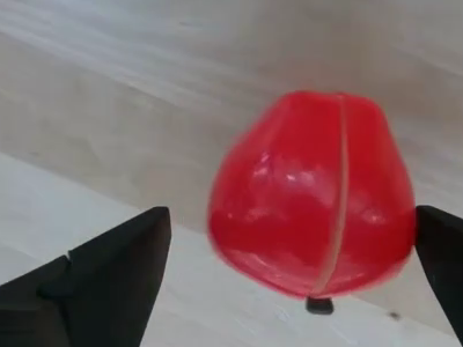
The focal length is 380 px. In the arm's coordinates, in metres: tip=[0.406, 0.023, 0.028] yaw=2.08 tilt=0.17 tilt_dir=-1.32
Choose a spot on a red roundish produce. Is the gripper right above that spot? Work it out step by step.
Red roundish produce: pixel (310, 209)
Where the gripper would land: (295, 226)
Gap right in the image ≈ 0.005 m
Gap up in the image ≈ 0.012 m
Image right, in the arm's axes = (cos(yaw), sin(yaw)) = (cos(2.08), sin(2.08)) = (-0.487, 0.873)
Image up, in the arm's axes = (-sin(yaw), cos(yaw)) = (-0.873, -0.487)
Move = gap right × image right + gap up × image up = 0.005 × (-0.487, 0.873) + 0.012 × (-0.873, -0.487) = (-0.013, -0.001) m
Target = tip + move = (0.406, 0.023) + (-0.013, -0.001) = (0.393, 0.022) m
Distance to move = √((-0.013)² + (-0.001)²) = 0.013 m
Lined up (within 0.02 m)? 0.013 < 0.02, so yes
